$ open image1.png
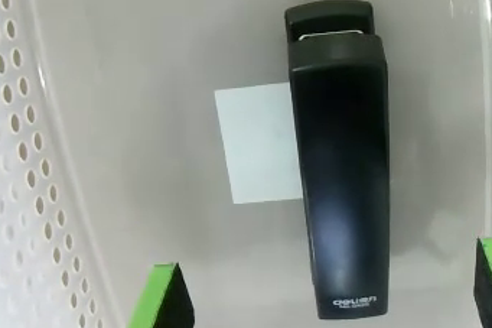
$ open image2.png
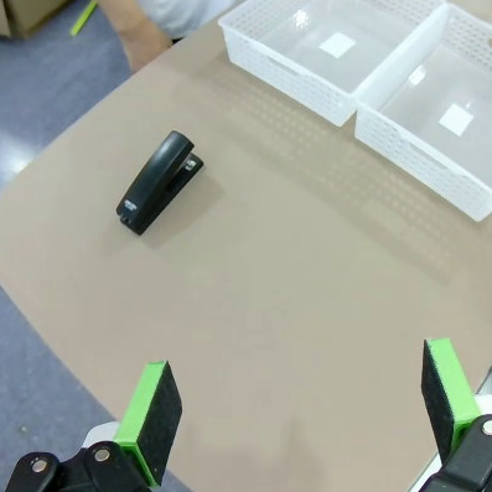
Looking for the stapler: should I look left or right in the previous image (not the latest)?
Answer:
right
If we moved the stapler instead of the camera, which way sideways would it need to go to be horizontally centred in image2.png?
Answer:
right
